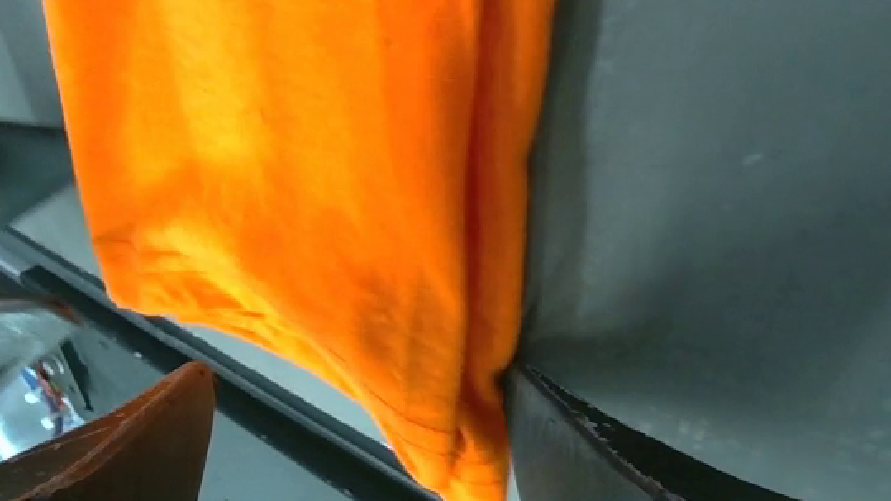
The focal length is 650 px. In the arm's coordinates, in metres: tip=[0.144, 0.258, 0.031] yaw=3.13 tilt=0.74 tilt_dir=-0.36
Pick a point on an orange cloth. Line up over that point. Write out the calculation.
Orange cloth: at (300, 66)
Spot straight below the gripper: (358, 374)
Gap right in the image: about -0.020 m
Gap up in the image: about 0.065 m
Image right, in the arm's axes = (cos(yaw), sin(yaw)) = (cos(3.13), sin(3.13)) = (-1.000, 0.012)
Image up, in the arm's axes = (-sin(yaw), cos(yaw)) = (-0.012, -1.000)
Move = gap right * image right + gap up * image up = -0.020 * (-1.000, 0.012) + 0.065 * (-0.012, -1.000) = (0.019, -0.065) m
Goal = tip + move = (0.144, 0.258) + (0.019, -0.065) = (0.163, 0.193) m
Length of the move = sqrt(0.019^2 + (-0.065)^2) = 0.068 m
Lined up before the move (within 0.02 m)? 0.068 >= 0.02, so no
